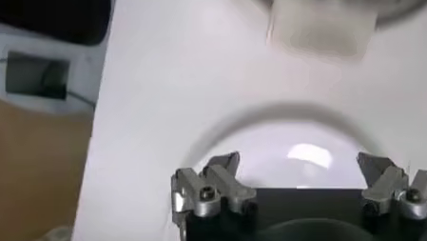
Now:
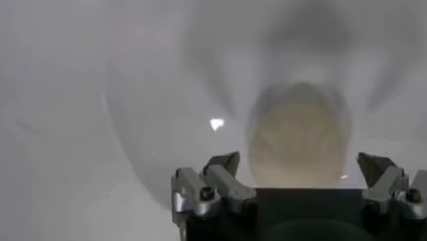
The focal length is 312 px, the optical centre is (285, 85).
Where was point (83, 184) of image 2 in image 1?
out of view
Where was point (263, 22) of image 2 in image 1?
hidden
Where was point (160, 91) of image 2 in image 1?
out of view
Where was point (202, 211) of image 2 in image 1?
on the gripper
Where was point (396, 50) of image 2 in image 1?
hidden
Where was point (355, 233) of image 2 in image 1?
on the gripper
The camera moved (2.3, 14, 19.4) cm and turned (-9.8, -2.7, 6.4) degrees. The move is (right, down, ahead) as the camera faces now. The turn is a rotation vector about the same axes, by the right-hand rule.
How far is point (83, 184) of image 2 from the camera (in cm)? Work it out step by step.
Same point in image 1: out of view, so can't triangulate
Depth by eye ≈ 26.1 cm
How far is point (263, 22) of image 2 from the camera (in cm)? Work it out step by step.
Same point in image 1: hidden, so can't triangulate
Depth by eye ≈ 25.3 cm
